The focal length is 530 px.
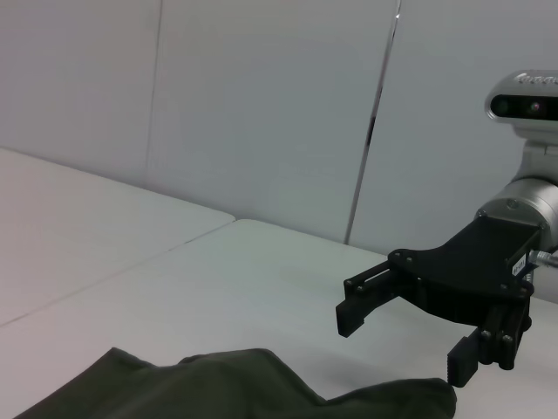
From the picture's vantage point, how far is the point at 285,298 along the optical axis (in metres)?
0.576

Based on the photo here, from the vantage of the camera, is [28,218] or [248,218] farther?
[248,218]

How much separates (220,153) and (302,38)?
0.712ft

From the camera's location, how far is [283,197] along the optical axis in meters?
0.828

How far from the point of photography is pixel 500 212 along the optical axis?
411mm

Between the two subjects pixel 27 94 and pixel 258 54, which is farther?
pixel 27 94

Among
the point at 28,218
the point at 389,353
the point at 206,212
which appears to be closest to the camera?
the point at 389,353

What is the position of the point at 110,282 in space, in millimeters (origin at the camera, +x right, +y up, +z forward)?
(-167, -72, 546)

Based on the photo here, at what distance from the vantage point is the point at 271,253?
0.706 metres

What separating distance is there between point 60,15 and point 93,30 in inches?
2.69

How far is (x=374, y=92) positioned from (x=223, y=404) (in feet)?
1.689

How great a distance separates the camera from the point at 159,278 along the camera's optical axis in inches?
22.65

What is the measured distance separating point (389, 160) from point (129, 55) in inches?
17.72

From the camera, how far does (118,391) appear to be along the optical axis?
1.244 ft

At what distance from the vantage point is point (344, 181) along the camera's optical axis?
2.587 feet

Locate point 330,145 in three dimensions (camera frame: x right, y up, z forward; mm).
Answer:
(85, 99, 785)

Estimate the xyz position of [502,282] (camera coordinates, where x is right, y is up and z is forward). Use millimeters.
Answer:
(140, -43, 328)

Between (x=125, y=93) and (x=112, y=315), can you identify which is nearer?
(x=112, y=315)

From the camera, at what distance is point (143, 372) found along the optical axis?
1.314 ft

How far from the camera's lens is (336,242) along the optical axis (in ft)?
2.651

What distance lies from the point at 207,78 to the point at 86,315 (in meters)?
0.468

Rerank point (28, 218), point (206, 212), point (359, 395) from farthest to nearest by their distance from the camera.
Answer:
point (206, 212) > point (28, 218) > point (359, 395)

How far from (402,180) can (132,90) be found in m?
0.460
